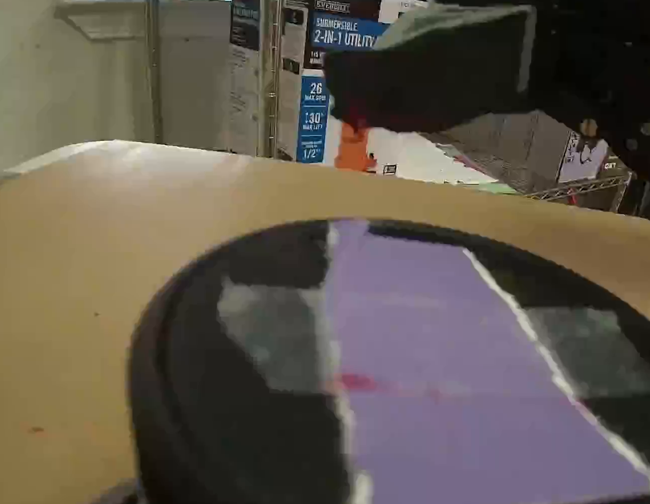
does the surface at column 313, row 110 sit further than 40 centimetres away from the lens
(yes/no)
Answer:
Yes.
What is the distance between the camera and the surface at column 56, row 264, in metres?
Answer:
0.232 metres or so.
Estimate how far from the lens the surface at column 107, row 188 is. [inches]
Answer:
Roughly 12.8 inches from the viewpoint.
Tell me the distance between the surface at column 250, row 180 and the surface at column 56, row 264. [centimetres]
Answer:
About 16.2 centimetres, straight-line.
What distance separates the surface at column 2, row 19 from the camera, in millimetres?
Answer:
The depth is 804 millimetres.
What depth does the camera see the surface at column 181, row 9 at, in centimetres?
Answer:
92.2 centimetres.
